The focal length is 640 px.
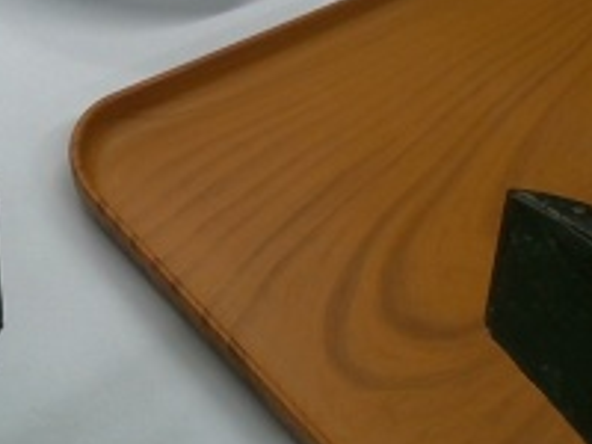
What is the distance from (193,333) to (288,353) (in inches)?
1.09

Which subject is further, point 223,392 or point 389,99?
point 389,99

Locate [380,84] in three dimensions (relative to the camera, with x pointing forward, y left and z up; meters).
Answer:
(0.286, -0.035, 0.059)

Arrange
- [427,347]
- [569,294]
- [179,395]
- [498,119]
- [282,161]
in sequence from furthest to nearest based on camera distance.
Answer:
[498,119] → [282,161] → [427,347] → [179,395] → [569,294]

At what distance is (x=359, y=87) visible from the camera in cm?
28.0

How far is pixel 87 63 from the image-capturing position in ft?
0.795

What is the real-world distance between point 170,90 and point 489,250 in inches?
5.01

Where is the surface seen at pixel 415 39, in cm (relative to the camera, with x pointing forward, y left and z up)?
(31.8, -5.5, 8.6)

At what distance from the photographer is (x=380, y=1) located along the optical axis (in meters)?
0.323

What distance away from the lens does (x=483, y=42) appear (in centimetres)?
33.6

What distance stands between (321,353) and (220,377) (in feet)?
0.100

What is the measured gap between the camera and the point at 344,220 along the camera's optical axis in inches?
8.93

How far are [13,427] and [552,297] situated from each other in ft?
0.412

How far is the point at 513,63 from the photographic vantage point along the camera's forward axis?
33.0cm

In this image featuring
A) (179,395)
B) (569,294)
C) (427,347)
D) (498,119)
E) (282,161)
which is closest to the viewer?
(569,294)

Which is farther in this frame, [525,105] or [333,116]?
[525,105]

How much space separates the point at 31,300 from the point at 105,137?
66 mm

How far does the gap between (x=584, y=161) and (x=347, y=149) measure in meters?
0.110

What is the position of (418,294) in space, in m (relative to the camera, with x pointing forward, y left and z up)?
(0.217, -0.038, -0.023)

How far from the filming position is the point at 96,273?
0.186 meters

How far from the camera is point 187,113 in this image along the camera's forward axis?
0.773ft

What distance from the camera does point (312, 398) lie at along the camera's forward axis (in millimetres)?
180
